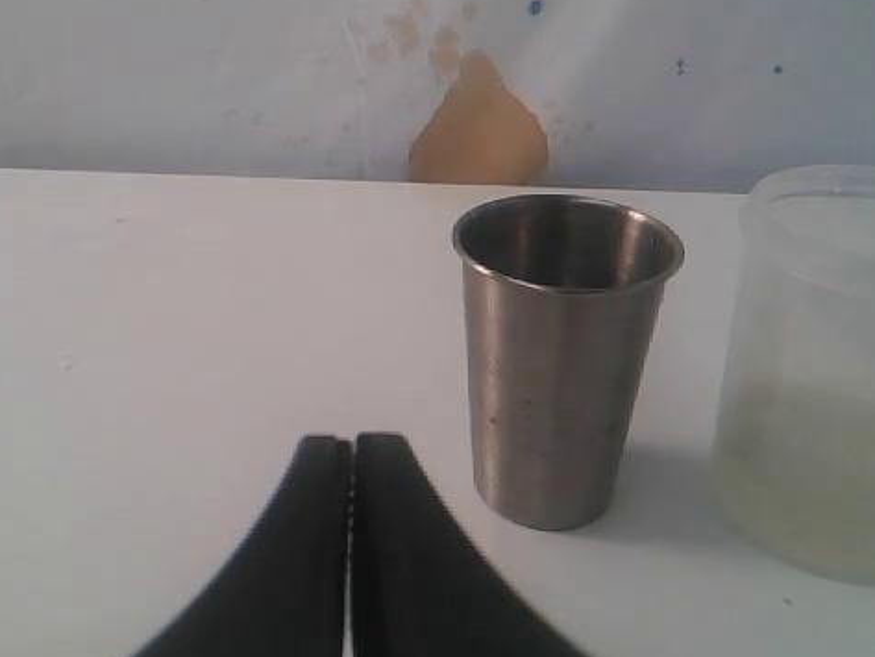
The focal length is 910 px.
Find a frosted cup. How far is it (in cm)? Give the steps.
Location: (822, 454)
Edges: (821, 167), (821, 572)
Apparent size = 572 - 167 = 405 px
Physical size ≈ 16.2 cm
Distance from the camera = focal length · physical size / apparent size = 910 · 16.2 / 405 = 36.4 cm
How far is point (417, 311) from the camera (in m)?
0.551
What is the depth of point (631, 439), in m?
0.440
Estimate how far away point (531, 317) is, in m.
0.330
